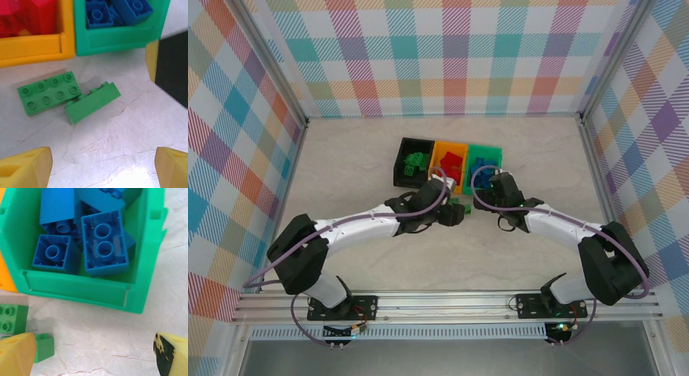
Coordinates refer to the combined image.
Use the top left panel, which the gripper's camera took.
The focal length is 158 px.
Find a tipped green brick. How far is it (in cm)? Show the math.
Location: (92, 102)
Opposite edges: (67, 115), (115, 86)
Span in pixels = √((115 - 67)² + (115 - 86)²) = 56 px
Physical span ≈ 6.5 cm
Distance from the camera = focal length × physical span / span in pixels = 158 × 6.5 / 56 = 18.3 cm
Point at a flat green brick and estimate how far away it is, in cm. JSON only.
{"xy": [49, 98], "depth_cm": 17.0}
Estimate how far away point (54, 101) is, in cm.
17.3
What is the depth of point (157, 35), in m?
0.212
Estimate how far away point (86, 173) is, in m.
0.183
